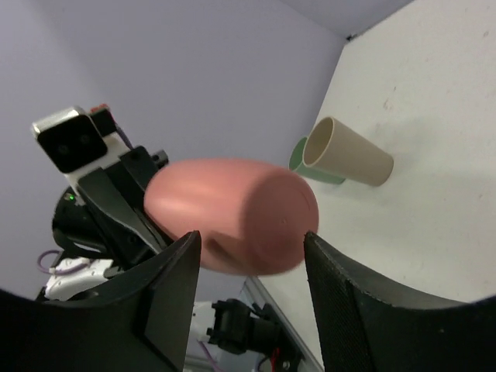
Facing the same way as the lens, would the tan cup located at (335, 150) be off to your left or right? Right.
In standard pixel coordinates, does the pink cup located at (252, 209) have a larger x-coordinate than the tan cup located at (335, 150)? No.
A horizontal line sweeps down the photo from the top edge. Which of the tan cup located at (335, 150) or the pink cup located at (252, 209) does it touch first? The tan cup.
With scissors working down from the picture's top, which of the tan cup located at (335, 150) or the pink cup located at (252, 209) do they reach first? The tan cup.
